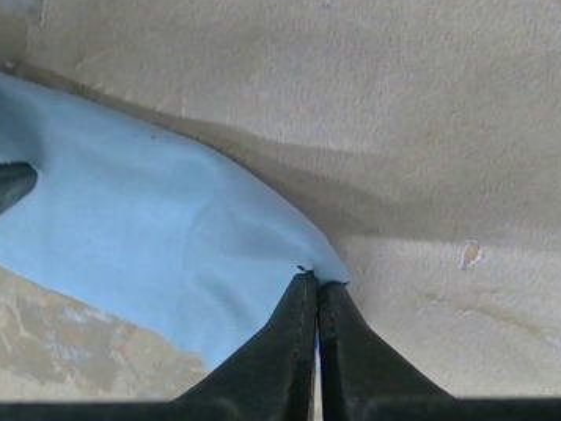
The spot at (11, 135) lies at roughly 0.18 metres from the camera.
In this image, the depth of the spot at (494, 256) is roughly 0.16 metres.
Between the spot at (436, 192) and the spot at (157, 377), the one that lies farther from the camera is the spot at (157, 377).
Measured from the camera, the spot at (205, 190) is 0.17 metres away.
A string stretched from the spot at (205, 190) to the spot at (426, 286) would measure 0.07 metres.
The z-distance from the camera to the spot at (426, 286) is 0.17 metres.
